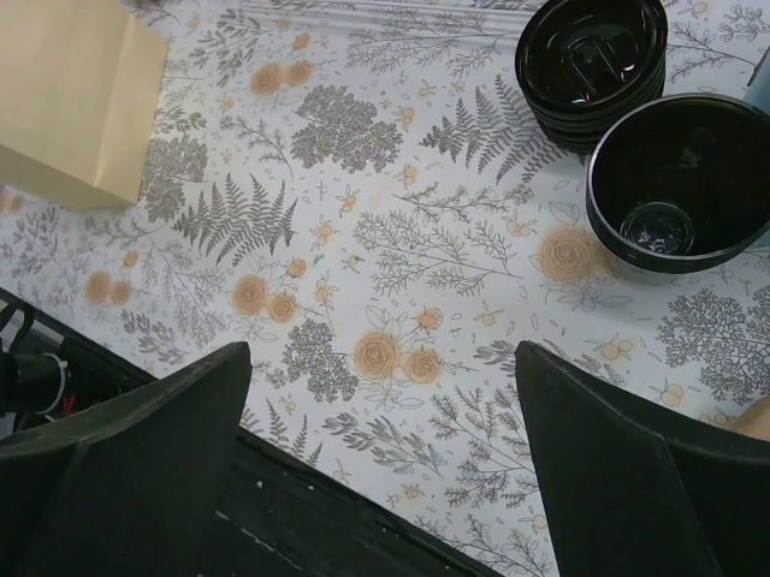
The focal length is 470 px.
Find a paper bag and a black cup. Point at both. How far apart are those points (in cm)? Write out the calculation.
Paper bag: at (81, 63), depth: about 47.9 cm
Black cup: at (677, 201), depth: about 30.9 cm
Gap in the image plane: about 53.5 cm
Depth gap = 47.9 - 30.9 = 17.0 cm
Distance = sqrt(gap in the image plane^2 + depth gap^2) = sqrt(53.5^2 + 17.0^2) = 56.1 cm
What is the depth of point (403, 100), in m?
0.440
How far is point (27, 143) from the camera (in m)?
0.436
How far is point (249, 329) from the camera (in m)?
0.451
